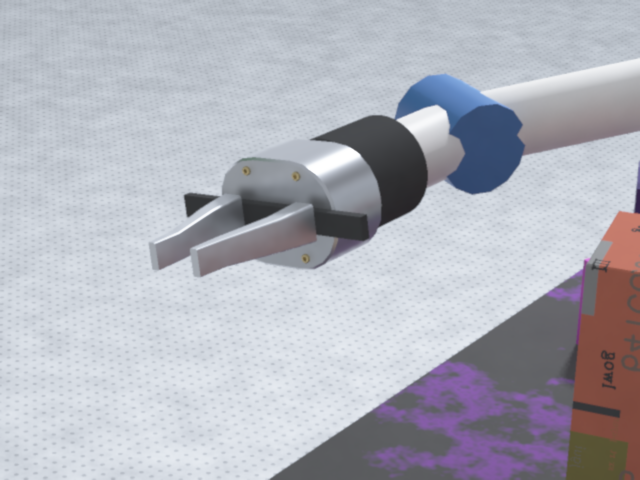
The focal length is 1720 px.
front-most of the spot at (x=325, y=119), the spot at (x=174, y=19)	spot at (x=325, y=119)
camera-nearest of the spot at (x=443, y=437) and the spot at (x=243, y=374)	spot at (x=443, y=437)
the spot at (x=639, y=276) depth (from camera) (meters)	0.80
